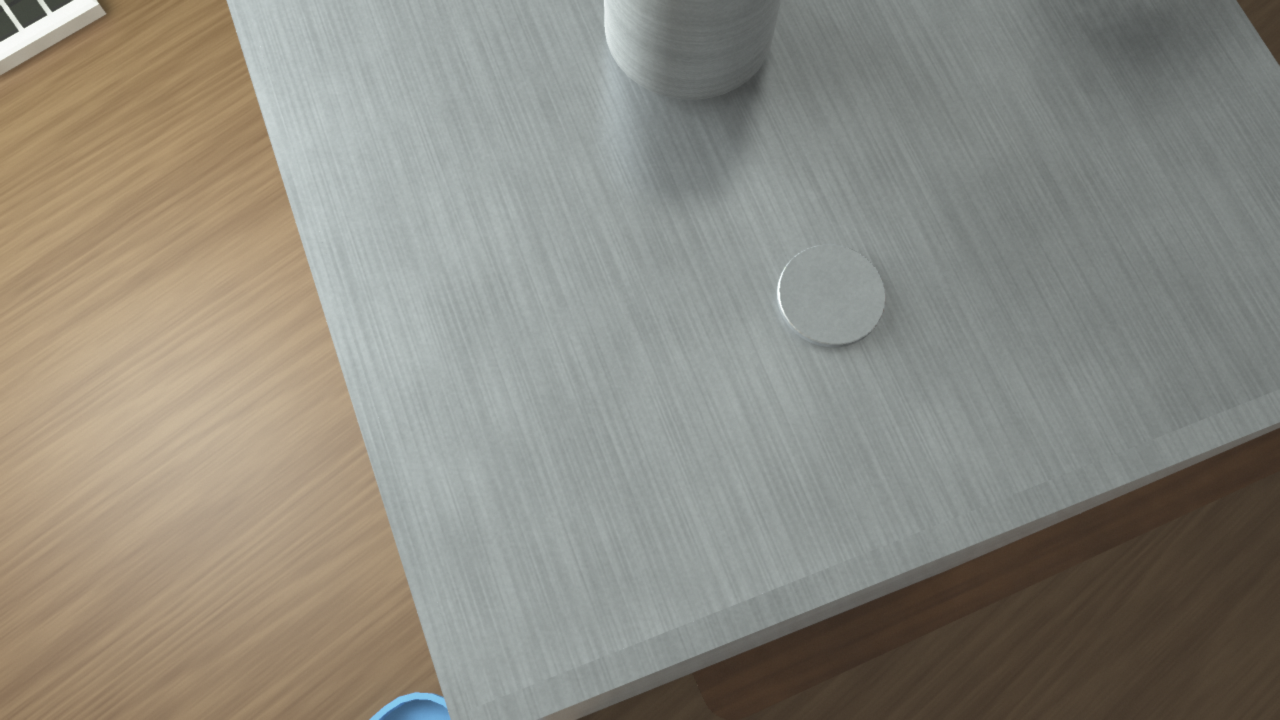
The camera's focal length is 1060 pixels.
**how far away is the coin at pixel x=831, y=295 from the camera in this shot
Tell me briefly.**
About 0.217 metres.

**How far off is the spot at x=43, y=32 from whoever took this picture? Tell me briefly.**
Estimated at 0.642 metres.

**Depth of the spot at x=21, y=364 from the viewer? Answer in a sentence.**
I'd estimate 0.590 metres.

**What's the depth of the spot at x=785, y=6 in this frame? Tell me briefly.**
About 0.241 metres from the camera.

